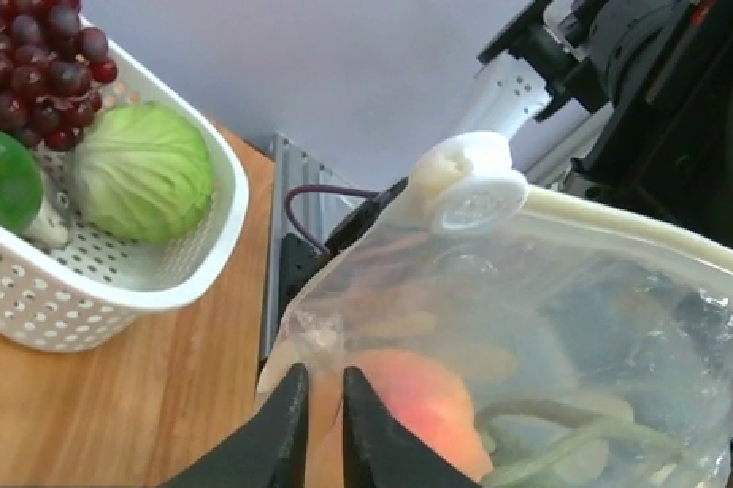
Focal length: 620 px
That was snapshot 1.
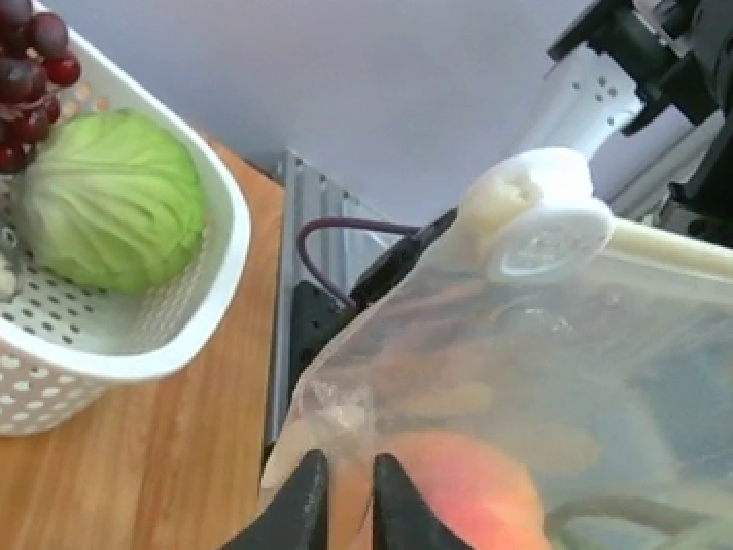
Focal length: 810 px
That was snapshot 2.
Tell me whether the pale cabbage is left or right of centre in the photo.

left

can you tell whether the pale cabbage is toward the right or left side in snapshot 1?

left

